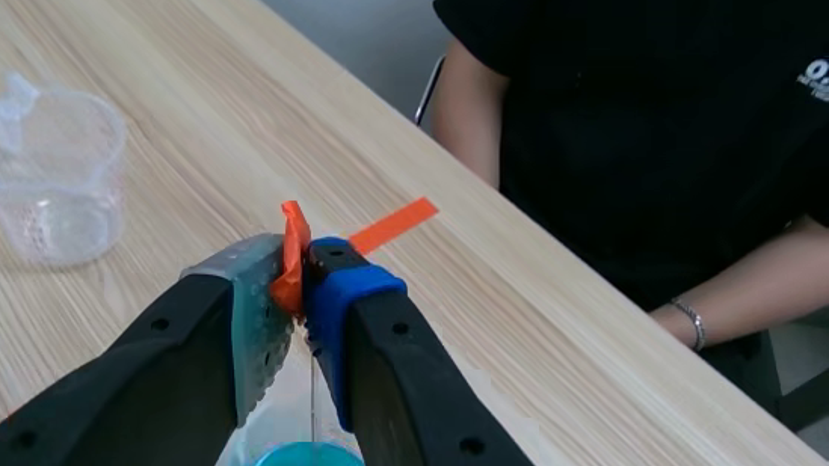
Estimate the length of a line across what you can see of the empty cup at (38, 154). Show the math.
True size ≈ 11.3 cm
Endpoints: (33, 263), (42, 88)
Size in the image = sqrt((42 - 33)^2 + (263 - 88)^2) = 175 px
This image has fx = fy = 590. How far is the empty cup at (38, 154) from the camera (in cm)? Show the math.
Depth = focal length * true size / size in the image = 590 * 11.3 / 175 = 38.1 cm
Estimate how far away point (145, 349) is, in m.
0.081
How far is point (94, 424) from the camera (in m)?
0.066
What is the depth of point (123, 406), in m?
0.072
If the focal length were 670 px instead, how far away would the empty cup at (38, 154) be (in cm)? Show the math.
Depth = focal length * true size / size in the image = 670 * 11.3 / 175 = 43.3 cm
